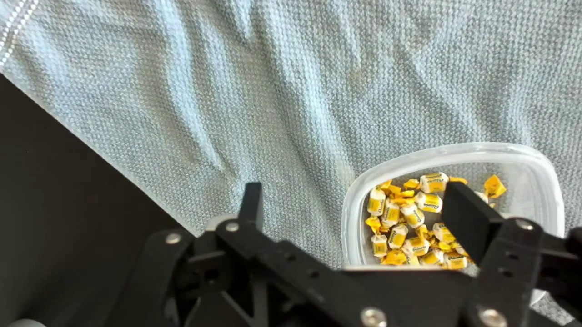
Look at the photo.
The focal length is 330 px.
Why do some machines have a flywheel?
A flywheel stores rotational energy, which helps keep a machine turning at a steady speed.
What distance separates the bowl located at (482, 153) from the camera?
Roughly 251 mm.
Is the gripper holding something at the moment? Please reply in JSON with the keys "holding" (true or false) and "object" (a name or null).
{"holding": false, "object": null}
How far does the bowl located at (482, 153) sit from the towel located at (291, 113)?
Roughly 157 mm.
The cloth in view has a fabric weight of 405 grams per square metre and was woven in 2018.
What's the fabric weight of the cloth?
The cloth's fabric weight is 405 grams per square metre.
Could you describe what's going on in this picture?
A black gripper with its fingers apart reaches in from the bottom of the view. Behind it, a clear plastic container holding small yellow and white wrapped pieces sits on a wrinkled light blue cloth. The area at the lower left is dark.
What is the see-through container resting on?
The see-through container is resting on a light blue cloth.
How far does the camera sit from point (193, 218)?
Roughly 361 mm.
Is the gap between the camera and the towel located at (291, 113) smaller than 200 mm? Write 1 for yes and 0 for no.
0
